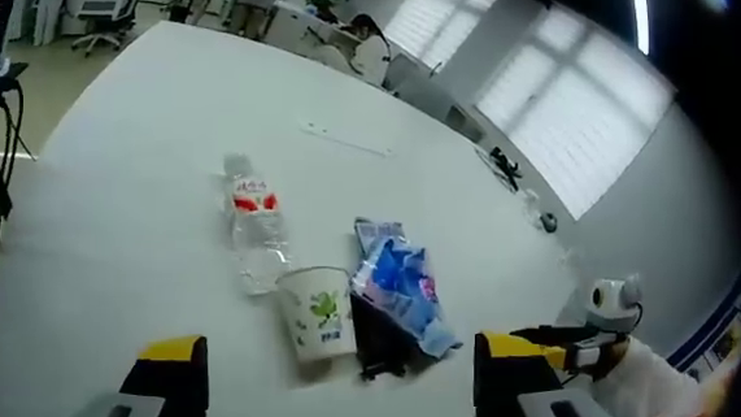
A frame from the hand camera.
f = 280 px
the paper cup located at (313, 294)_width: 0.061 m
